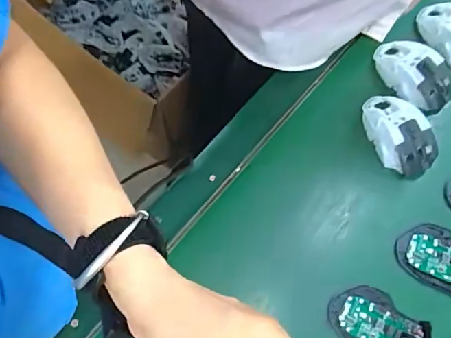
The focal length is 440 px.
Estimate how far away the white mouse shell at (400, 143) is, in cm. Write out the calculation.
Edge pixels: (375, 96), (420, 177)
Actual size ≈ 11.9 cm
Size in the image = sqrt((420 - 375)^2 + (177 - 96)^2) = 93 px
Depth = focal length * actual size / size in the image = 440 * 11.9 / 93 = 56.3 cm
